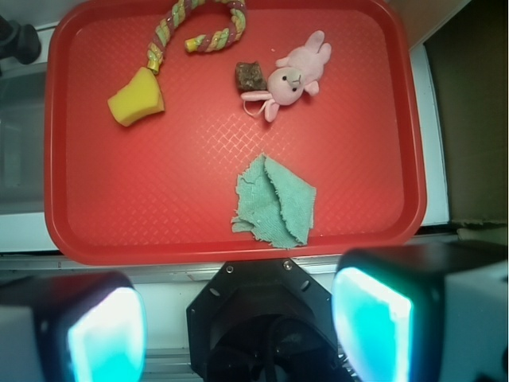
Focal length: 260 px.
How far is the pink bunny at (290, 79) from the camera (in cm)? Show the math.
Physical span: about 4.6 cm
Endpoints: (276, 61), (301, 94)
Apparent span = sqrt((301 - 276)^2 + (94 - 61)^2) = 41 px
Depth = focal length * physical span / apparent span = 260 * 4.6 / 41 = 29.2 cm
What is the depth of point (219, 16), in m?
0.298
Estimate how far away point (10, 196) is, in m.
0.291
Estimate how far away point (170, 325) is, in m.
0.283
